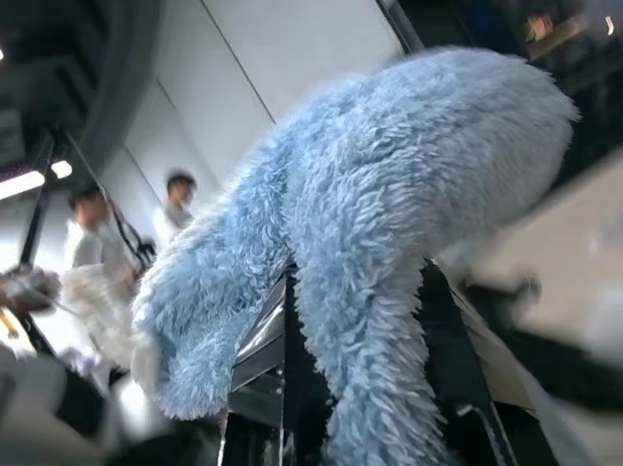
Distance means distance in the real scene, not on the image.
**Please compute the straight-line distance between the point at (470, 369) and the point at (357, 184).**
3.0 centimetres

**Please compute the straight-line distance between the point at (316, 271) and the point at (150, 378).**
6.6 centimetres

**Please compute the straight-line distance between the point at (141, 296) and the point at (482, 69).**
8.8 centimetres

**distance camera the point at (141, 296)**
10.8 centimetres

